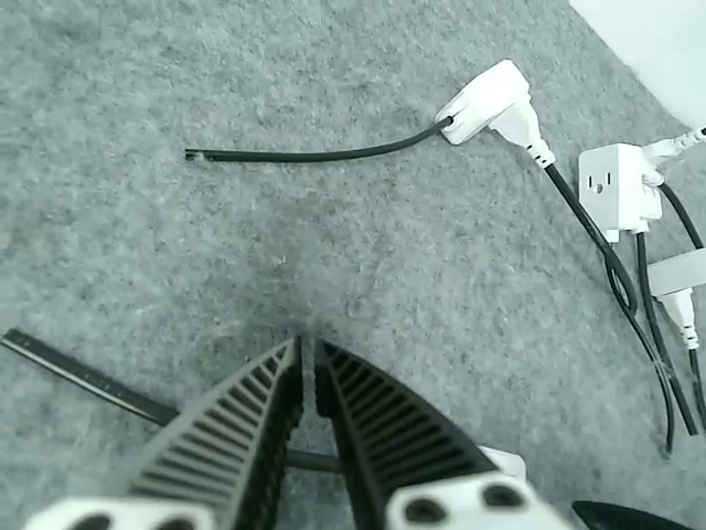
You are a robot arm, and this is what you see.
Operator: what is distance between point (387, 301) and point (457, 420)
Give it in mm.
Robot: 58 mm
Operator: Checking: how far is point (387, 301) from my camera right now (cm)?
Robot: 20.7 cm
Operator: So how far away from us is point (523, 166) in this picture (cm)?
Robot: 28.9 cm
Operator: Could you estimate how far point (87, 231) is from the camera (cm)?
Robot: 15.2 cm
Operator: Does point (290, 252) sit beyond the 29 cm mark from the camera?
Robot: no
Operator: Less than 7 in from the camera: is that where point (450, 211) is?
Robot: no
